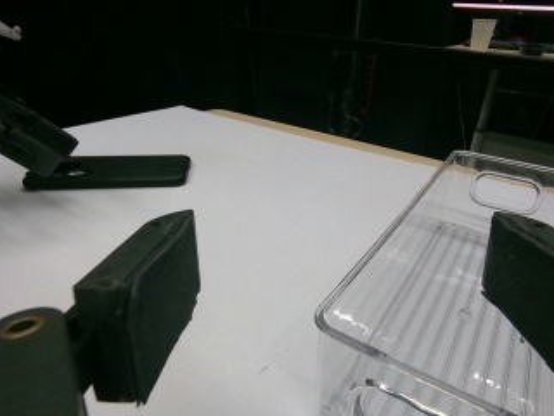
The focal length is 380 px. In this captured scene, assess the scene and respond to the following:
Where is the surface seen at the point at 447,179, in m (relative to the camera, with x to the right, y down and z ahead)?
(0.146, -0.025, 0.311)

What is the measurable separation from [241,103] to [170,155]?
1365 mm

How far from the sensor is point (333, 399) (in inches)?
6.09

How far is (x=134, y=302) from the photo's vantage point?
68 mm

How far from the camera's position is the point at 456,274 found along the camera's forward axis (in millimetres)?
281

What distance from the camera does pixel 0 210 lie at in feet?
1.221

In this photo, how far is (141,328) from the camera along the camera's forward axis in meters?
0.071

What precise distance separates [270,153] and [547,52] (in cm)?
122.2

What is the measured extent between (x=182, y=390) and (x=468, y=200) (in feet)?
0.915

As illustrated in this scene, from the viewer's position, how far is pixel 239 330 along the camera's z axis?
9.40 inches

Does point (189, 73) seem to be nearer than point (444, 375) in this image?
No

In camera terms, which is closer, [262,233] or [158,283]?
[158,283]

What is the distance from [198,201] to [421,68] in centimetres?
165.6

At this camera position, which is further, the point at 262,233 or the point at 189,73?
the point at 189,73

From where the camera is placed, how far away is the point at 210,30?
1.555 meters

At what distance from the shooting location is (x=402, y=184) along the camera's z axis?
0.438m

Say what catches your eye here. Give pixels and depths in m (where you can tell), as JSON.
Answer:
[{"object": "black case", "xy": [106, 172], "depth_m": 0.432}, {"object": "clear case", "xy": [463, 286]}]

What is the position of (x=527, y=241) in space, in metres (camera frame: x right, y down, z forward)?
(0.056, 0.008, 0.079)
